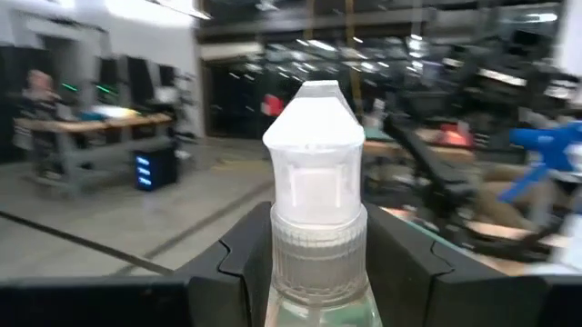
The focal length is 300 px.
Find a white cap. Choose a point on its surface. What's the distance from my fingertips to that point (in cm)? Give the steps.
Where the fingertips would meet: at (320, 217), depth ≈ 11.0 cm
White cap: at (314, 137), depth ≈ 7.8 cm
Forward = object depth - fingertip depth = 7.8 - 11.0 = -3.2 cm
Right of the fingertips ≈ -0.5 cm
Down from the fingertips ≈ -2.7 cm
Total distance = √(forward² + right² + down²) = √((-3.2)² + (-0.5)² + (-2.7)²) = 4.2 cm
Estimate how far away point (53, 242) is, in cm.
229.0
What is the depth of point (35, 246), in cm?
224.4
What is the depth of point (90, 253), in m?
2.15
